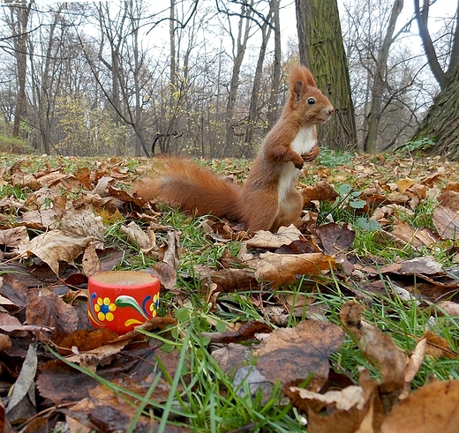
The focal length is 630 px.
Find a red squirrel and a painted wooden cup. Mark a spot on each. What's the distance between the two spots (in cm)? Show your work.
Red squirrel: at (265, 173), depth ≈ 72.0 cm
Painted wooden cup: at (122, 299), depth ≈ 42.4 cm
Gap across the image ≈ 15.5 cm
Depth gap = 72.0 - 42.4 = 29.6 cm
Total distance = √(gap across the image² + depth gap²) = √(15.5² + 29.6²) = 33.4 cm
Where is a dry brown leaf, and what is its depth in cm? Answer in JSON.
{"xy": [286, 354], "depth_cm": 40.4}
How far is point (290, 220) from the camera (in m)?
0.713
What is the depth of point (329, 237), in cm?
63.2
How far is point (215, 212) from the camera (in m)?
0.739
